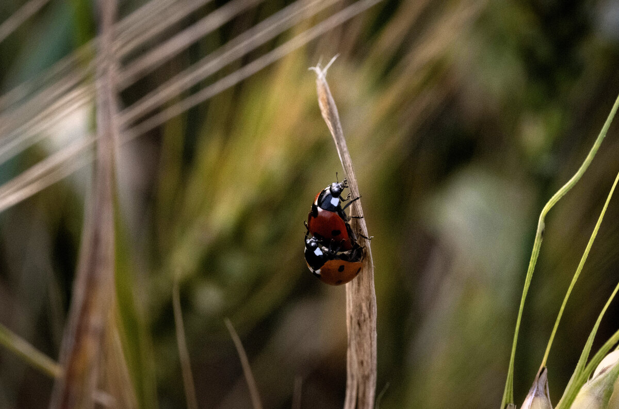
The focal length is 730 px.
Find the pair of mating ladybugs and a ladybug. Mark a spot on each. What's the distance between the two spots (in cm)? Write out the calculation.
Pair of mating ladybugs: at (332, 237), depth: about 7.7 cm
Ladybug: at (331, 216), depth: about 7.7 cm
Difference across the image: about 0.2 cm
Depth difference = 7.7 - 7.7 = 0.0 cm
Straight-line distance = sqrt(difference across the image^2 + depth difference^2) = sqrt(0.2^2 + 0.0^2) = 0.2 cm
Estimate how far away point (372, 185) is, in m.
0.081
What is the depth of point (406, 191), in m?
0.082
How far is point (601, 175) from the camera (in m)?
0.075
